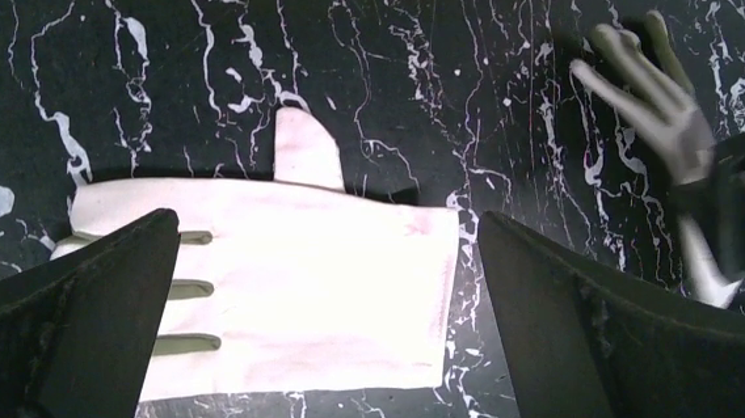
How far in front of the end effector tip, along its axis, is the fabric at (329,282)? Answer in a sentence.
Depth-wise, along the approach, the fabric at (329,282) lies in front of the fingers by 78 mm.

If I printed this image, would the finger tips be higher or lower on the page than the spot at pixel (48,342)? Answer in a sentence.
The finger tips are higher in the image.

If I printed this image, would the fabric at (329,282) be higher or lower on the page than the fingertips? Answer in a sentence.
The fabric at (329,282) is lower in the image.

